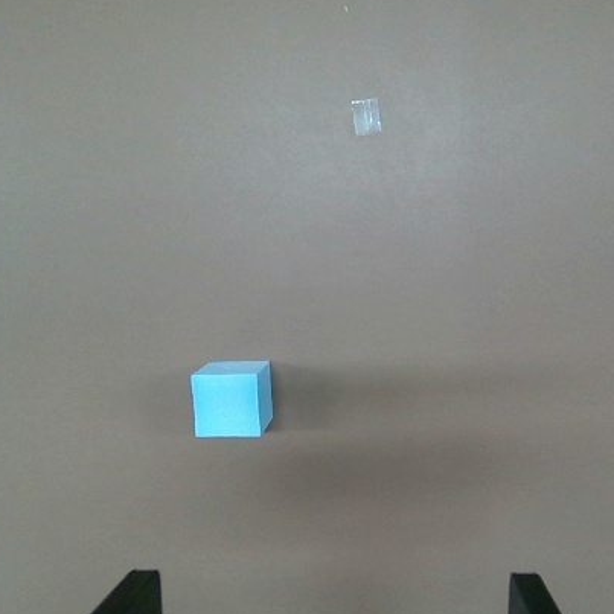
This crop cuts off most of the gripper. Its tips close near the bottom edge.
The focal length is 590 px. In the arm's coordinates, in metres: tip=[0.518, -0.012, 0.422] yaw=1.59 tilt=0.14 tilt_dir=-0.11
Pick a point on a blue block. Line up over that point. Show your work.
Blue block: pixel (233, 392)
Where the gripper would land: (371, 326)
Offset right in the image ≈ -0.124 m
Offset up in the image ≈ -0.047 m
Image right, in the arm's axes = (cos(yaw), sin(yaw)) = (cos(1.59), sin(1.59)) = (-0.019, 1.000)
Image up, in the arm's axes = (-sin(yaw), cos(yaw)) = (-1.000, -0.019)
Move = offset right × image right + offset up × image up = -0.124 × (-0.019, 1.000) + (-0.047) × (-1.000, -0.019) = (0.049, -0.123) m
Target = tip + move = (0.518, -0.012) + (0.049, -0.123) = (0.567, -0.135) m
Length of the move = √(0.049² + (-0.123)²) = 0.132 m
Lined up to begin with (within 0.02 m)? 0.132 ≥ 0.02, so no
